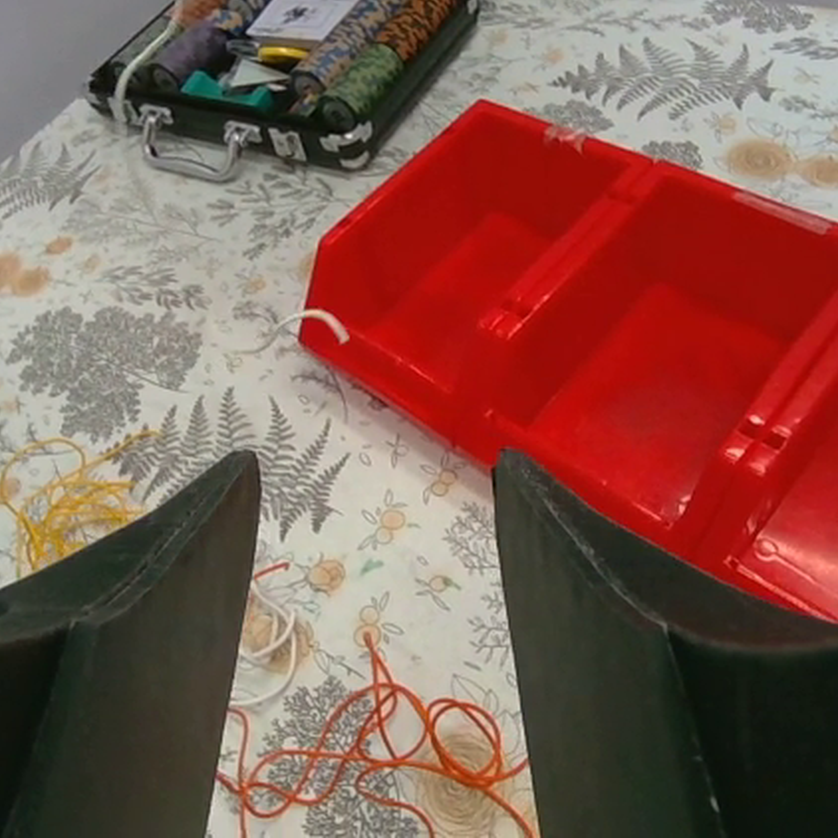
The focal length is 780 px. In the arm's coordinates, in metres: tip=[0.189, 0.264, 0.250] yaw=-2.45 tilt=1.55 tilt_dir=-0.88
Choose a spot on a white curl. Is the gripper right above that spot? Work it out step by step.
White curl: pixel (269, 630)
Spot straight below the gripper: (511, 754)
Error right in the picture ≈ -0.112 m
Error up in the picture ≈ 0.062 m
Picture right, in the arm's axes = (cos(yaw), sin(yaw)) = (cos(-2.45), sin(-2.45)) = (-0.770, -0.638)
Picture up, in the arm's axes = (-sin(yaw), cos(yaw)) = (0.638, -0.770)
Move = error right × picture right + error up × picture up = -0.112 × (-0.770, -0.638) + 0.062 × (0.638, -0.770) = (0.126, 0.024) m
Goal = tip + move = (0.189, 0.264) + (0.126, 0.024) = (0.315, 0.288) m
Distance to move = √(0.126² + 0.024²) = 0.128 m
Lined up (within 0.02 m)? 0.128 ≥ 0.02, so no
